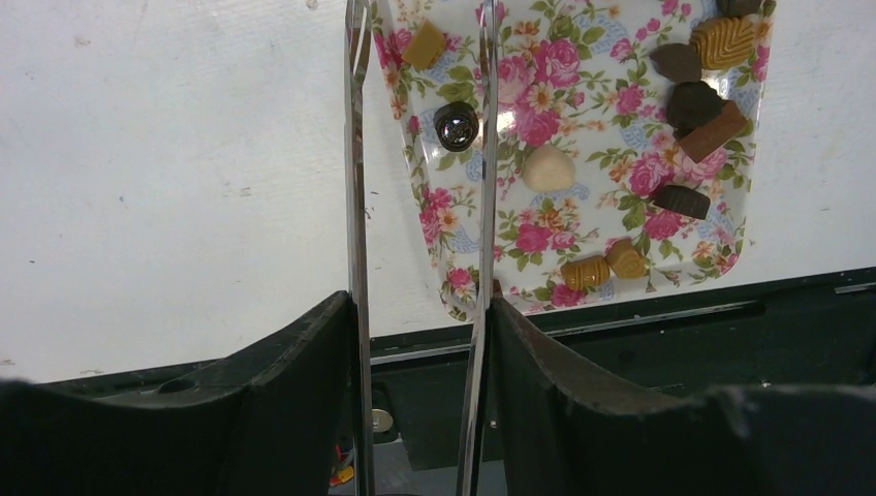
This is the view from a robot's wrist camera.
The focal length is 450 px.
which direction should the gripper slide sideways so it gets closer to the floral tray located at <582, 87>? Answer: right
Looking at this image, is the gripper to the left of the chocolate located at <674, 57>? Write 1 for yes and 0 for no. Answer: 1
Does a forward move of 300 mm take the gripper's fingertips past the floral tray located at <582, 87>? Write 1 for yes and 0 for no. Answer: 1
